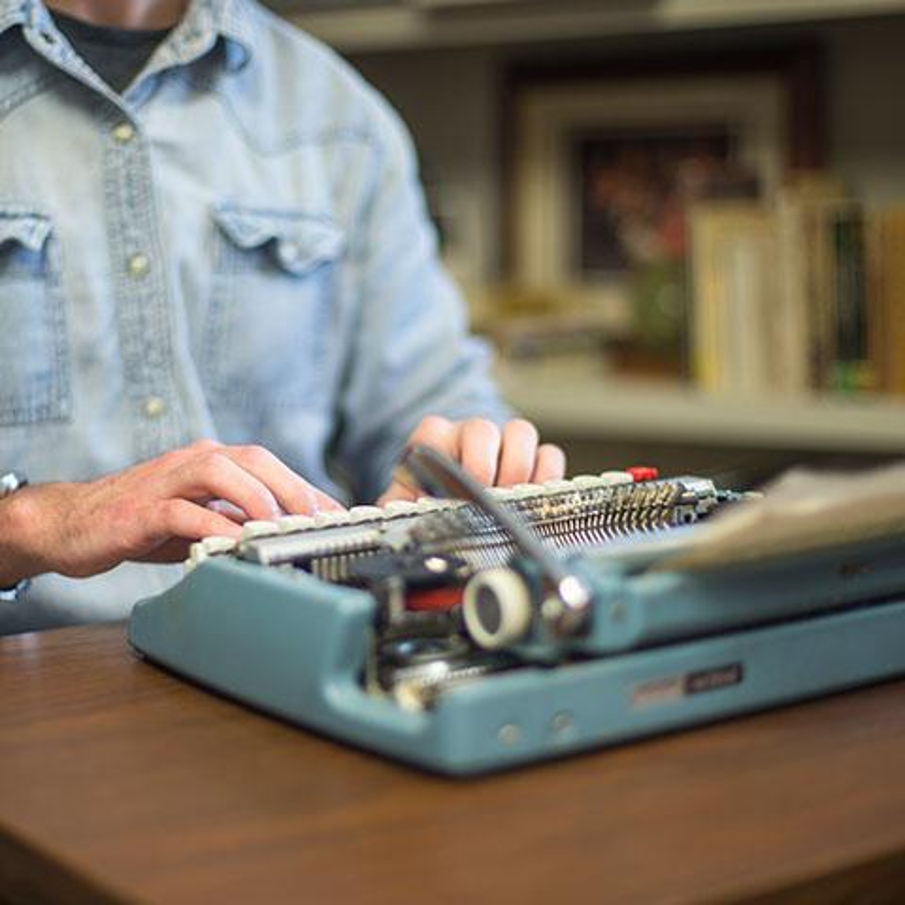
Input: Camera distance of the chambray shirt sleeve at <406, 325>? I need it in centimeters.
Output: About 196.2 cm.
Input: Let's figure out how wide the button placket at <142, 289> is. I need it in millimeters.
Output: About 29 mm.
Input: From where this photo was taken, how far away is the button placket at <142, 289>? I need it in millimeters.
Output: About 1816 mm.
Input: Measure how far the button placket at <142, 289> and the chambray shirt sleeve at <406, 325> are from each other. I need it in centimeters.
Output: About 22.4 cm.
